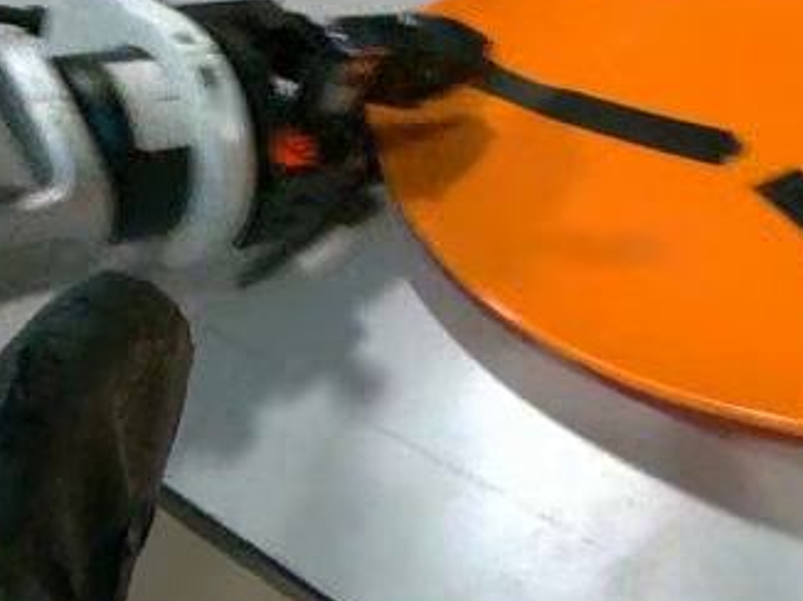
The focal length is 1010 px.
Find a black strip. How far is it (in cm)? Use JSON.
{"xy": [708, 144], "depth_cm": 30.8}
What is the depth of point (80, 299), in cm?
8.9
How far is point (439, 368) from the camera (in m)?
0.261
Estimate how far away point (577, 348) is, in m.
0.251
